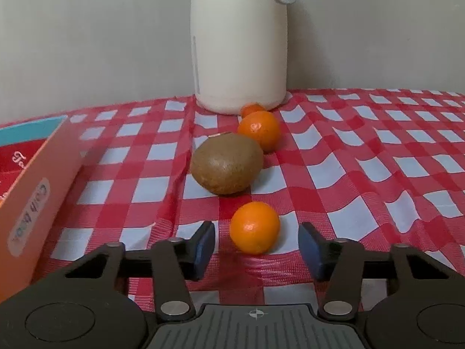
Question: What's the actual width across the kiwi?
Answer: about 4.9 cm

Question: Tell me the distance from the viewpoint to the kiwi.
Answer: about 20.7 cm

